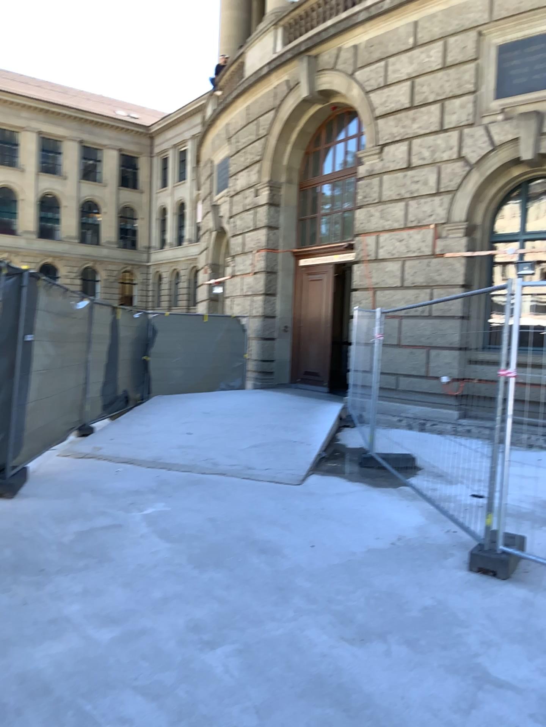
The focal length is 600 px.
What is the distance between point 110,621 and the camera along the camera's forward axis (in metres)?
3.04

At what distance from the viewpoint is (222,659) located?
9.04ft

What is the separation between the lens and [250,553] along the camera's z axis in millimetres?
4113

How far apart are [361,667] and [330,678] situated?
0.19 meters

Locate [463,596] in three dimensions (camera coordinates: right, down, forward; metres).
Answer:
(1.14, 1.41, 3.63)

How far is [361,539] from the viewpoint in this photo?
456cm

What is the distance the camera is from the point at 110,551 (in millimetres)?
4023

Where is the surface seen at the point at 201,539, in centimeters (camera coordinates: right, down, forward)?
(-52, 128, 434)

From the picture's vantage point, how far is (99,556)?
154 inches

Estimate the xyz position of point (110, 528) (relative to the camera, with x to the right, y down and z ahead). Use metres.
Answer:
(-1.21, 1.24, 4.48)

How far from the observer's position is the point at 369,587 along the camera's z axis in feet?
12.1

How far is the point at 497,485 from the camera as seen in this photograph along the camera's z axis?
13.5ft

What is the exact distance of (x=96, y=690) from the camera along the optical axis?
2.47 meters

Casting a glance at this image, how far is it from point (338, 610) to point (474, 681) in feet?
2.74
